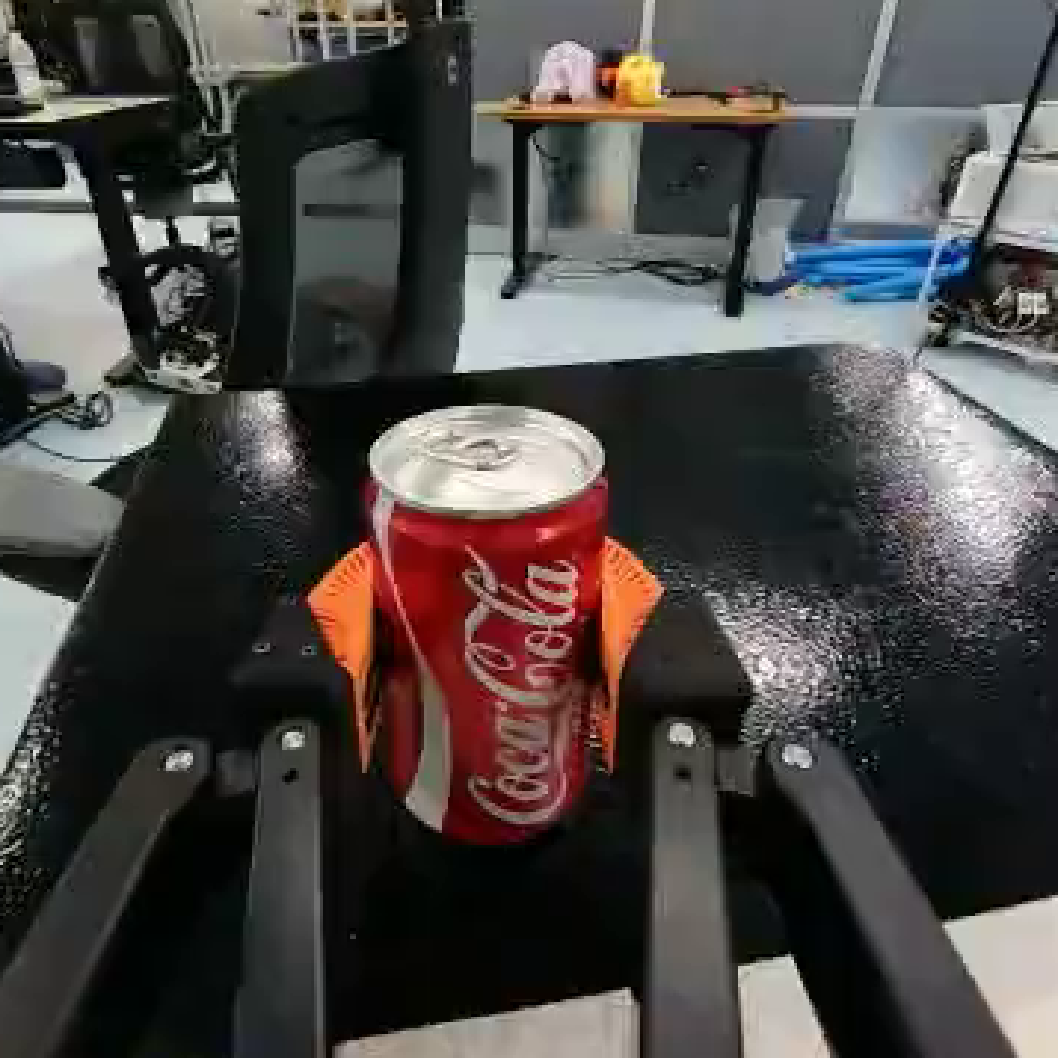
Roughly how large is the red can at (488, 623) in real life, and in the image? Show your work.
Physical size: about 11.1 cm
Edges: (488, 407), (488, 843)
Size in pixels = 843 - 407 = 436 px
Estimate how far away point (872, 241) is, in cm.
291.5
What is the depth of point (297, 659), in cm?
14.1
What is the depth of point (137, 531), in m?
0.347
